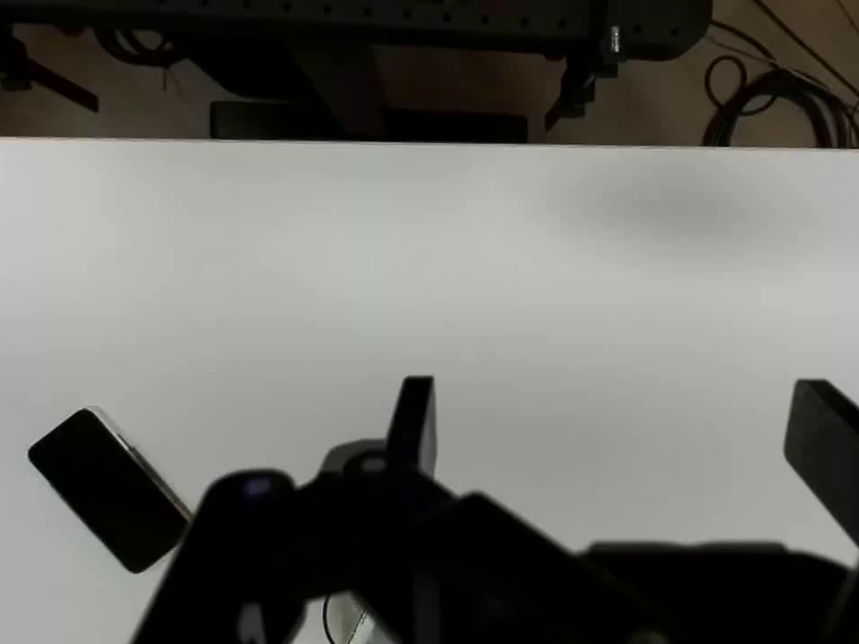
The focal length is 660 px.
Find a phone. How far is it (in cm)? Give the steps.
Location: (105, 479)
Opposite edges: (79, 517), (144, 460)
Size in the image = √((144 − 79)² + (517 − 460)²) = 86 px
Real size ≈ 7.7 cm
Depth = focal length × real size ÷ size in the image = 660 × 7.7 ÷ 86 = 59.1 cm
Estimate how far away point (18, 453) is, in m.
0.58
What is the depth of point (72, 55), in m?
1.38
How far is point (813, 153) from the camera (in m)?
0.62
